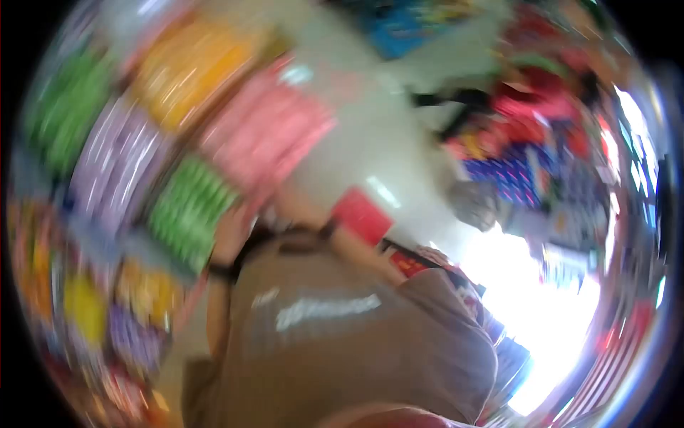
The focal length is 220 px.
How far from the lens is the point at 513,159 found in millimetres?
1316

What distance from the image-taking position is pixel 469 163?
166.9cm

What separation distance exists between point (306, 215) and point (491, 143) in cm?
185.7

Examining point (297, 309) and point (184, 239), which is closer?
point (297, 309)

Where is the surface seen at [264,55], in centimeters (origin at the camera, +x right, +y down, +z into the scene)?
(-22.1, -45.2, 49.7)

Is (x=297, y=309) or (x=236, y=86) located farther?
(x=236, y=86)

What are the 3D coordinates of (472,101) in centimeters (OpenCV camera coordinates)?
(93.3, -75.8, 118.9)

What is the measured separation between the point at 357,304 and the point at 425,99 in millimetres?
1654

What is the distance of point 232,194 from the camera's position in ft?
1.773

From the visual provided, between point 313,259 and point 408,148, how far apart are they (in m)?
1.808

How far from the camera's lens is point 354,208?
1424mm

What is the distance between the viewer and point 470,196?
189.6 centimetres

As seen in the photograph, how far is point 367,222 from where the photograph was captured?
5.123ft

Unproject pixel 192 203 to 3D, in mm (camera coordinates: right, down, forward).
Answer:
(-406, -16, 502)

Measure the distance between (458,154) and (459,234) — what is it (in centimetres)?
119.6

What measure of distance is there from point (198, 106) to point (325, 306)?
1.597ft

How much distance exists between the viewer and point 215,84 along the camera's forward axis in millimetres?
372

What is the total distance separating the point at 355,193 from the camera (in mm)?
1456

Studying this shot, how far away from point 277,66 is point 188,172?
41.9 cm

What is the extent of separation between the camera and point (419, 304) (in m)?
0.271
